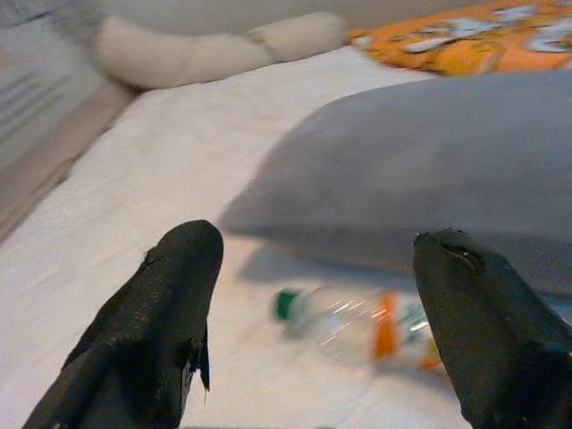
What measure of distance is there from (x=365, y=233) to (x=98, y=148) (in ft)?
2.29

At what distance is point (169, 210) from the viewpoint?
1.775 feet

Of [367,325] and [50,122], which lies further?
[50,122]

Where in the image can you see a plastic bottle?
[357, 326]

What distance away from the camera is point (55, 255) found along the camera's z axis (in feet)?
1.62

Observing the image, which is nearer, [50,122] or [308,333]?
[308,333]

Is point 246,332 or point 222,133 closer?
point 246,332

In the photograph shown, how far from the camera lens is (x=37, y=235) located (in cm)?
54.3

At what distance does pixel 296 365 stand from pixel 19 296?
1.166 ft

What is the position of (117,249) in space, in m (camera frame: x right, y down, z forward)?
(-0.226, 0.045, 0.482)

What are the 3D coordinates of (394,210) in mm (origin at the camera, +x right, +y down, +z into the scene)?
(84, -4, 291)

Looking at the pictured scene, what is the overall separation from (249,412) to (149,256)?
0.834ft

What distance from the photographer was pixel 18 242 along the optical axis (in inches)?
21.10

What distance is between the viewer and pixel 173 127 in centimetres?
82.0

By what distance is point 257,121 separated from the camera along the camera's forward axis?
776mm

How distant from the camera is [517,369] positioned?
0.202ft

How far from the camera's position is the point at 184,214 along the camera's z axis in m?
0.53
